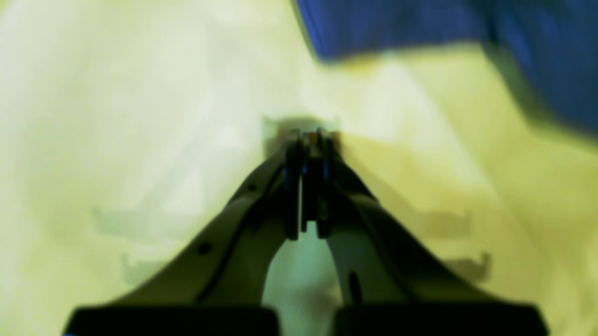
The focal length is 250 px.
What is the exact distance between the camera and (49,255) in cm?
13.5

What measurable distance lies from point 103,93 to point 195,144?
0.051 meters

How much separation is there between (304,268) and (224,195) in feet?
0.183

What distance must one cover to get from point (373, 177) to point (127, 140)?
123 millimetres

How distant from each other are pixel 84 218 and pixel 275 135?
11.0 cm

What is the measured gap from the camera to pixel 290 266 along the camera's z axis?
0.431 feet

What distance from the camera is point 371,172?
0.127m

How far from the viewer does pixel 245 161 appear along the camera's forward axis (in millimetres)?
126

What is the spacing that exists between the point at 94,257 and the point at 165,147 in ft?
0.241

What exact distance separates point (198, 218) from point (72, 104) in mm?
83

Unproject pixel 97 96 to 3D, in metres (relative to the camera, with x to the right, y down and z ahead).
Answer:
(-0.101, -0.036, 0.123)

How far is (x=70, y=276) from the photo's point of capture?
5.36 inches

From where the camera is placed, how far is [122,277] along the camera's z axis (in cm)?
13.5

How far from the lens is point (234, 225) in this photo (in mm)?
66

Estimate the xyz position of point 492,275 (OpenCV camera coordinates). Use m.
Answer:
(0.099, 0.055, 0.132)

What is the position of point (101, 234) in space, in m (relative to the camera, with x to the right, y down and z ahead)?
(-0.107, 0.034, 0.133)

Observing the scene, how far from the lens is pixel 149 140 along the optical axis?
0.410ft

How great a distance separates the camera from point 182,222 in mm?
130
